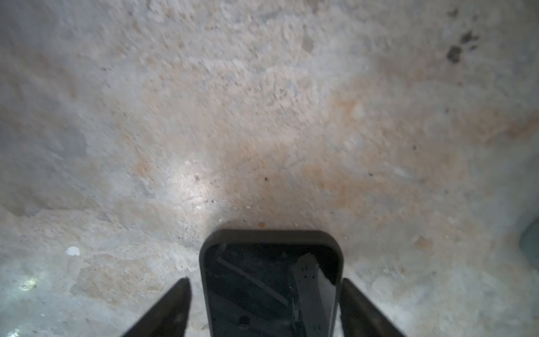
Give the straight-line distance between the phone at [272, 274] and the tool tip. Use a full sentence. The straight-line distance between the gripper tips and the phone at [272, 274] is 0.4 inches.
